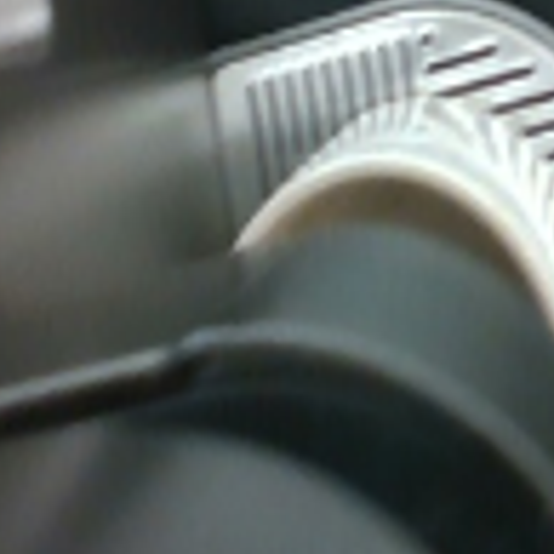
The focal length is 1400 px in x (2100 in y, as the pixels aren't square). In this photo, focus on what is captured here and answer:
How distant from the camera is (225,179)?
0.412 meters

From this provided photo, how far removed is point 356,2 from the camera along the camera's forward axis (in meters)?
0.417

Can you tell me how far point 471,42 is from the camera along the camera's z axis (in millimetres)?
390

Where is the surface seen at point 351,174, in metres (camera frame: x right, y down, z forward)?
(0.017, -0.015, 0.315)

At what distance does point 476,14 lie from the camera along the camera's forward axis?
0.390m

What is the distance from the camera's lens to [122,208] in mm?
329

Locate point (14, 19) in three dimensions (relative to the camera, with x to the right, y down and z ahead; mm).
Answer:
(-55, -36, 299)

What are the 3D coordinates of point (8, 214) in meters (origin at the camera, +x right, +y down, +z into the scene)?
(-0.050, -0.008, 0.267)

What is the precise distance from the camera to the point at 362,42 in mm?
398

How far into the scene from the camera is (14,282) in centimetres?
26.5

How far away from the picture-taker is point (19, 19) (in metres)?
0.299

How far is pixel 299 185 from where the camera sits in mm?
315
